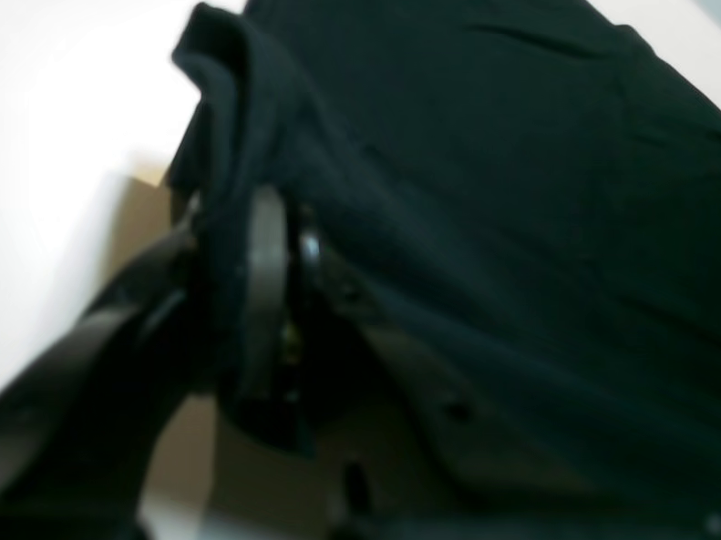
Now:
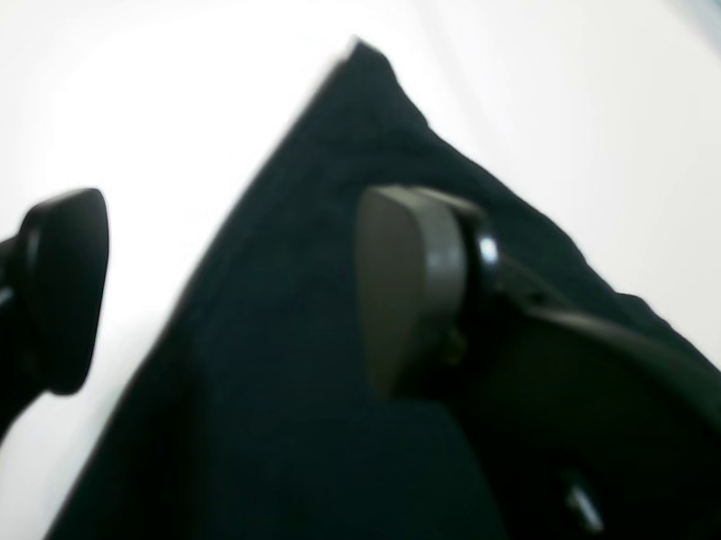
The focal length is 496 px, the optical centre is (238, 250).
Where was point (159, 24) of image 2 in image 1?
out of view
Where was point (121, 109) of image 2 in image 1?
[35, 85]
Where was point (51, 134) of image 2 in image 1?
out of view
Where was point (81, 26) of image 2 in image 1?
out of view
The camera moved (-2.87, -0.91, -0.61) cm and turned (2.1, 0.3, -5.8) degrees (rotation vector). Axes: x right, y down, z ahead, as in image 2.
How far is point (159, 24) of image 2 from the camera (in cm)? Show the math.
Match in image 1: out of view, so can't triangulate
Depth by eye ≈ 23.5 cm
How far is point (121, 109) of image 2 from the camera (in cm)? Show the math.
Match in image 1: (35, 85)
Lens distortion: small
With the camera's turn undone = (35, 85) rotated by (-2.1, -0.3, 5.8) degrees = (51, 85)
Parallax in x = 51 - 121 = -70 px
Pixels from centre = 51 - 238 = -187 px
Depth = (focal length * move right - pixels from centre * move ahead) / parallax = (496 * (-2.87) - (-187) * (-0.61)) / (-70) = (-1423.52 - 114.07) / (-70) = -1537.59 / (-70) = 22.0 cm
